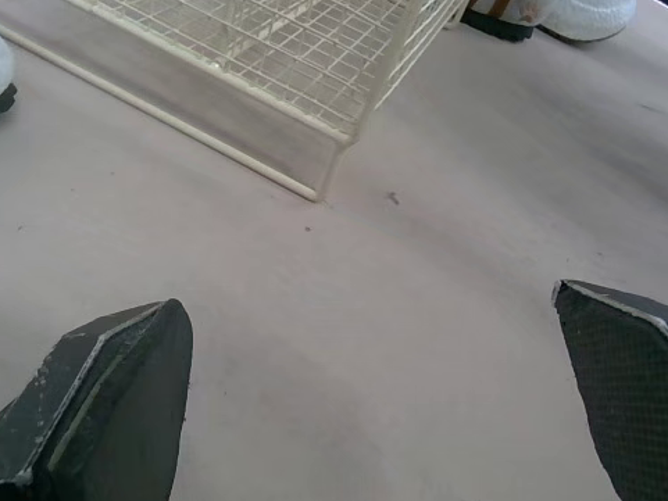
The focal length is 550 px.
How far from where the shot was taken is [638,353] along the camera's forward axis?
7.5 cm

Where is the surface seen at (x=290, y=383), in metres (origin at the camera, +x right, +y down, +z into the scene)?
(-0.013, 0.041, 0.168)

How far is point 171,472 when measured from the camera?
82mm

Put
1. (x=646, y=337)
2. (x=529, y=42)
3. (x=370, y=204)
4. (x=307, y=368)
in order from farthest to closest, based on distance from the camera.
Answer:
(x=529, y=42)
(x=370, y=204)
(x=307, y=368)
(x=646, y=337)

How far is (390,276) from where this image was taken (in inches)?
8.54

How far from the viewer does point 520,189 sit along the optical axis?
293 mm

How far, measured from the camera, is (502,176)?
29.5 cm

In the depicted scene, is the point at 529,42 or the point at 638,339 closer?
the point at 638,339

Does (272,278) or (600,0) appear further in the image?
(600,0)

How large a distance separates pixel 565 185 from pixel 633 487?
0.260 meters

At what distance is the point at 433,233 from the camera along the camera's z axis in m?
0.244

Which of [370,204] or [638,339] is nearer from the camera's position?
[638,339]

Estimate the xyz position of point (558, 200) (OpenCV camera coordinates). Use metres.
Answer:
(0.121, -0.027, 0.297)

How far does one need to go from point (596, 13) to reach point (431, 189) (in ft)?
1.014

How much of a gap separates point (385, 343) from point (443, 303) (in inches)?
1.44

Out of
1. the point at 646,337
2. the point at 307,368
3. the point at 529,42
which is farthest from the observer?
the point at 529,42

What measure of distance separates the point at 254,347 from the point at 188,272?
0.036 metres

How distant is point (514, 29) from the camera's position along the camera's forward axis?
0.437 metres

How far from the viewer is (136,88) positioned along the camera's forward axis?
244 mm

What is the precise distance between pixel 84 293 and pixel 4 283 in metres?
0.022

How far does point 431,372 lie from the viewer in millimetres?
188

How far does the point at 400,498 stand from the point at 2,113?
0.196 meters

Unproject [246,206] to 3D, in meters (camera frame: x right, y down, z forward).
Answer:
(-0.034, -0.018, 0.218)
